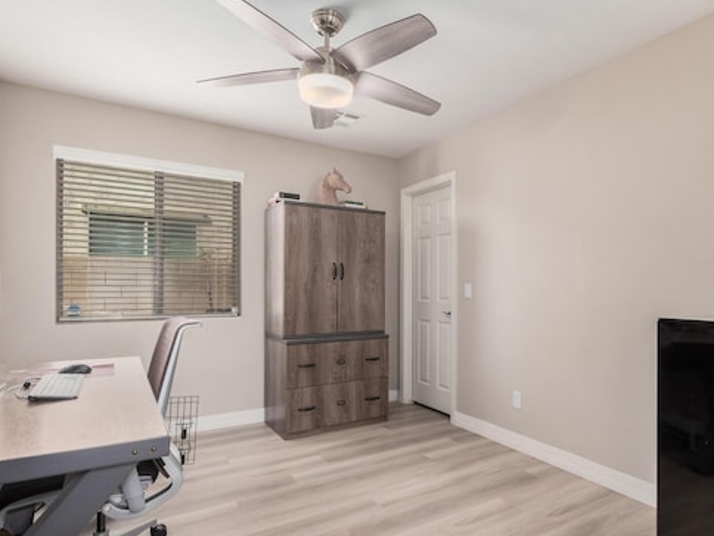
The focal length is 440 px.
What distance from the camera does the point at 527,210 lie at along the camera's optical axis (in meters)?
3.03

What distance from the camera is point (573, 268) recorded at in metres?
2.68

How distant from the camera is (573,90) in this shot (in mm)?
2728

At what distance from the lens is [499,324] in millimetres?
3237

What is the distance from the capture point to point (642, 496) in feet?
7.29

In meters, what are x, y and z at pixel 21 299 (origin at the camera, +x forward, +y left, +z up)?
(3.11, 2.22, -0.21)

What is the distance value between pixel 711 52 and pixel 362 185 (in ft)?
9.34

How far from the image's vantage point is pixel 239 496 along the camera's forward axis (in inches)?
95.8

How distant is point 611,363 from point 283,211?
252 centimetres

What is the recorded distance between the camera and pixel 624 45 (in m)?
2.35

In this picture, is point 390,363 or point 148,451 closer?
point 148,451

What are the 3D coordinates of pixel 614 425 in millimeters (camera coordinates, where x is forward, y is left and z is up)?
(2401, -1497, -917)

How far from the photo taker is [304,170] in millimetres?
4071

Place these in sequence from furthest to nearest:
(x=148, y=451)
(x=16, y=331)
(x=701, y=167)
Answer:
(x=16, y=331) → (x=701, y=167) → (x=148, y=451)

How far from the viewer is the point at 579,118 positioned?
269 centimetres

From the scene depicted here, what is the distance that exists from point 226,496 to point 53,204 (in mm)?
2316

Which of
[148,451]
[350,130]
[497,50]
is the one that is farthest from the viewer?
[350,130]

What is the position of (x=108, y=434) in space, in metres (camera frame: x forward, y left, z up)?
(1.14, 0.62, -0.42)

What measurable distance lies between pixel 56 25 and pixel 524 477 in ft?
11.7

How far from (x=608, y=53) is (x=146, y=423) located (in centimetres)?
286

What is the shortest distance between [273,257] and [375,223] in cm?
91

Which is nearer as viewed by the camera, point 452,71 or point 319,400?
point 452,71
